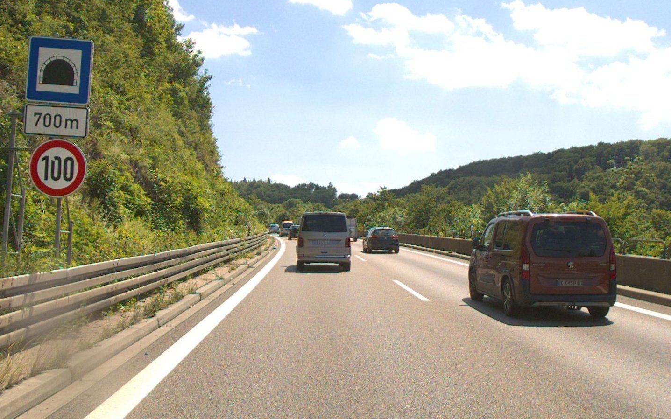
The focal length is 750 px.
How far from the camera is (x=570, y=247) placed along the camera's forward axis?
483 inches

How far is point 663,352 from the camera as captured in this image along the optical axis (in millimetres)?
9597

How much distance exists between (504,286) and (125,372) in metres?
7.73

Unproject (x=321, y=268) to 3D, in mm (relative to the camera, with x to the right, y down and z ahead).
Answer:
(-473, 2008, 26595)

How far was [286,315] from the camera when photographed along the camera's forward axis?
1283 centimetres

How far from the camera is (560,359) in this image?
8856 millimetres

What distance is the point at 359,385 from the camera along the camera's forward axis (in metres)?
7.26

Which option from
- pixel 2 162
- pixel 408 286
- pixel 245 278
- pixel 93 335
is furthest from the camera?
pixel 245 278

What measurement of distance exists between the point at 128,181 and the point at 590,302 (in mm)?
17963

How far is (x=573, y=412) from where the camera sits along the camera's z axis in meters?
6.23

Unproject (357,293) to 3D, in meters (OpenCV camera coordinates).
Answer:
(0.49, 1.81, 17.02)

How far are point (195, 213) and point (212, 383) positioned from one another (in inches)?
993

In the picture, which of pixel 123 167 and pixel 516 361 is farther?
pixel 123 167

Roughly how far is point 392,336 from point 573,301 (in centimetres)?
336

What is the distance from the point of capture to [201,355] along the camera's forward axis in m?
8.77

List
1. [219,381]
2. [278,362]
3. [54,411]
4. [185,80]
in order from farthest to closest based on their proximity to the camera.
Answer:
[185,80] > [278,362] > [219,381] > [54,411]

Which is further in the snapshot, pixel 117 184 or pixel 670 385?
pixel 117 184

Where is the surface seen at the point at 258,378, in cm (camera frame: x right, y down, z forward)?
(-77, 163, 758)

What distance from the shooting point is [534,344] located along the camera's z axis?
993 centimetres

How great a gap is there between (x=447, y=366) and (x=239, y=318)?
492cm

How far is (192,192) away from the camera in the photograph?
32033 mm

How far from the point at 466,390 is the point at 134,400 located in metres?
3.07
